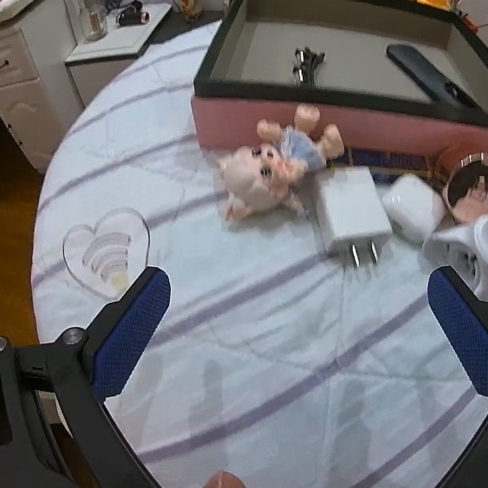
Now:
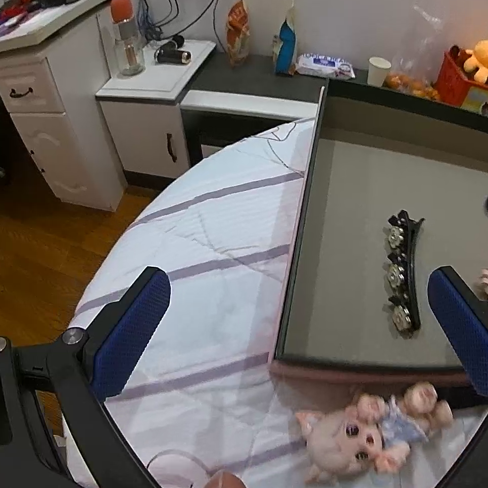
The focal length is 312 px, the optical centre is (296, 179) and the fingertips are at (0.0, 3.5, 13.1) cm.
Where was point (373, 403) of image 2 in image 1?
[270, 124]
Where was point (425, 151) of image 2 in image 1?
[337, 26]
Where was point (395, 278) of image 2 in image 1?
[298, 81]
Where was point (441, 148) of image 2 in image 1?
[348, 22]
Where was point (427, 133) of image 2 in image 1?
[334, 10]
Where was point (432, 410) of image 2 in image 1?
[319, 125]
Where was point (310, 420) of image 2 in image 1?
[228, 162]
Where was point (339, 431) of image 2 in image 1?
[246, 154]
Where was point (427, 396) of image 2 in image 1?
[309, 108]
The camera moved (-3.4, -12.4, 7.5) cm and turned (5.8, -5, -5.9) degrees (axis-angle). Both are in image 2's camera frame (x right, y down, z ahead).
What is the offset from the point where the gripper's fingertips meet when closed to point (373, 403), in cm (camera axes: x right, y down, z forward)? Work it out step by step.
Same point in image 1: (270, 124)
Lens distortion: too large to triangulate
Depth by eye ≈ 12.0 cm
Right of the camera ≈ 3.8 cm
Down from the camera ≈ 10.9 cm
Offset = (right, down, depth) - fingertips = (3.8, 10.9, 12.0) - (0.0, 3.5, 13.1) = (3.8, 7.4, -1.1) cm
Between the fingers? no
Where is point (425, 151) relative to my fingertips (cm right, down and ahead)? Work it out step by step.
Same point in image 1: (337, 26)
Lens distortion: too large to triangulate
Depth by eye ≈ 29.5 cm
Right of the camera ≈ 13.0 cm
Down from the camera ≈ -2.8 cm
Offset = (right, down, depth) - fingertips = (13.0, -2.8, 29.5) - (0.0, 3.5, 13.1) = (13.0, -6.3, 16.4) cm
Between the fingers? no
